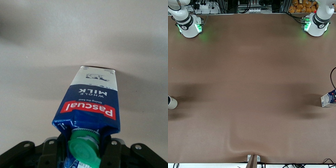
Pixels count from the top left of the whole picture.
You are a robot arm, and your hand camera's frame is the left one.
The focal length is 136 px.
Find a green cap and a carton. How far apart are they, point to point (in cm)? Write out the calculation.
Green cap: pixel (83, 151), depth ≈ 11.9 cm
Carton: pixel (91, 105), depth ≈ 13.7 cm
Gap across the image ≈ 3.8 cm
Depth gap = 13.7 − 11.9 = 1.8 cm
Distance = √(gap across the image² + depth gap²) = √(3.8² + 1.8²) = 4.2 cm
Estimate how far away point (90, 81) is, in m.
0.188
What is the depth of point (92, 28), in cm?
27.3
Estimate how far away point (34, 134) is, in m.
0.382
